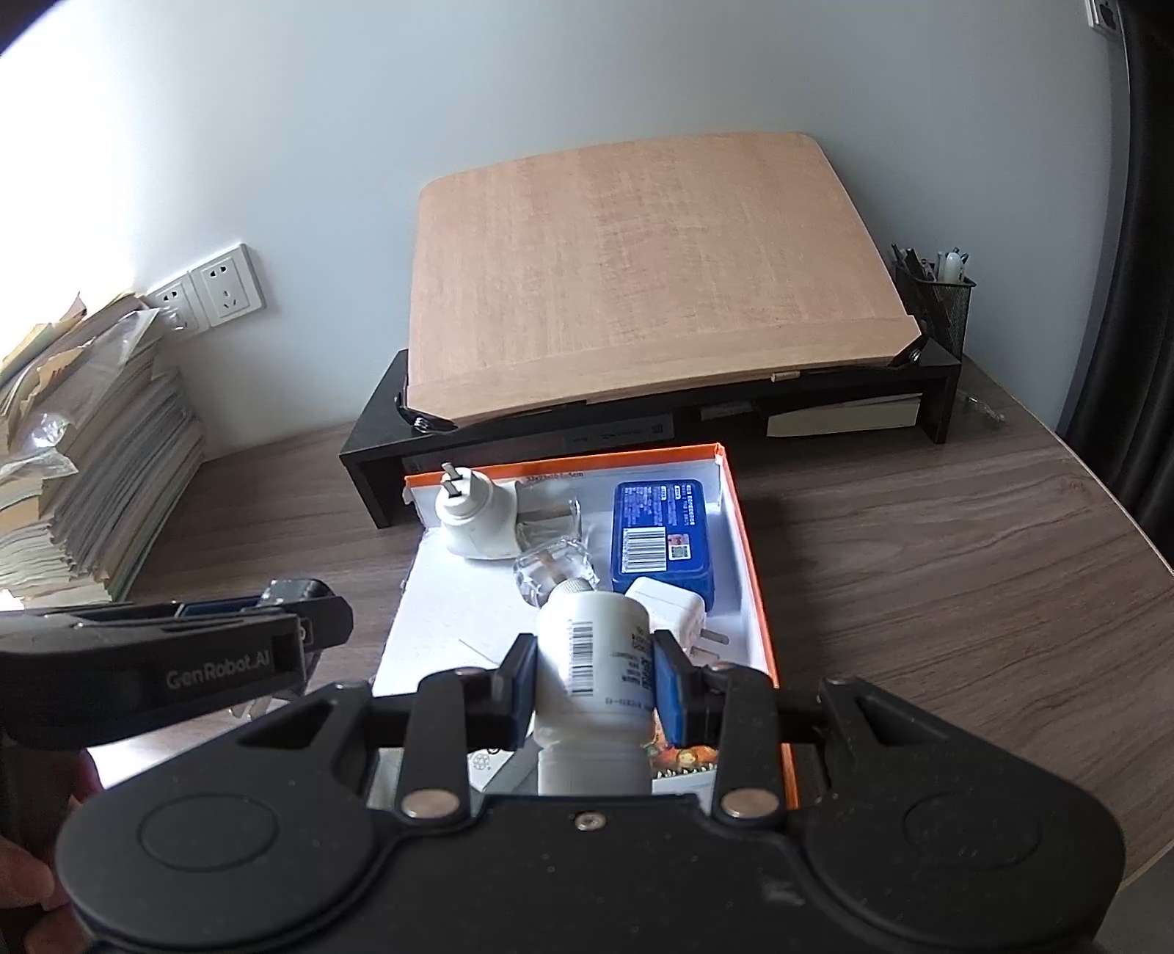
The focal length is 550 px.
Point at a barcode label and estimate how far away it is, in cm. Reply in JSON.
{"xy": [642, 555], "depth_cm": 30.7}
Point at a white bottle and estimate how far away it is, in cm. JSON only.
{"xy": [593, 707], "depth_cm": 11.4}
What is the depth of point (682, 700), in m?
0.10
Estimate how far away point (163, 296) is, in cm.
46.2
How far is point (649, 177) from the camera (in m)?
0.41
